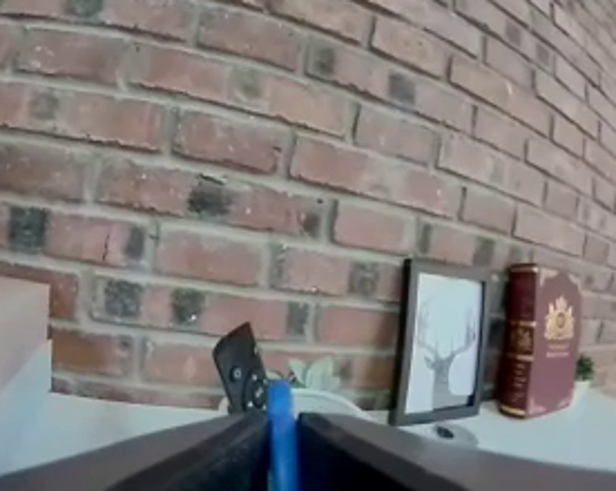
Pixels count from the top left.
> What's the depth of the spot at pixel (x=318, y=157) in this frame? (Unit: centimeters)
36.2 centimeters
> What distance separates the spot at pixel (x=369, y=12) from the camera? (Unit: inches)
14.3 inches
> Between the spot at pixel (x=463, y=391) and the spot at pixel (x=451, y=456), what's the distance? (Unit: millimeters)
427 millimeters
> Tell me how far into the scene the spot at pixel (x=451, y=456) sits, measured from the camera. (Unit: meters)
0.068 meters
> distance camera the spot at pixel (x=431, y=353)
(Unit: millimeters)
407 millimeters
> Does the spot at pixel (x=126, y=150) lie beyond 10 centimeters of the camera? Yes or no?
yes
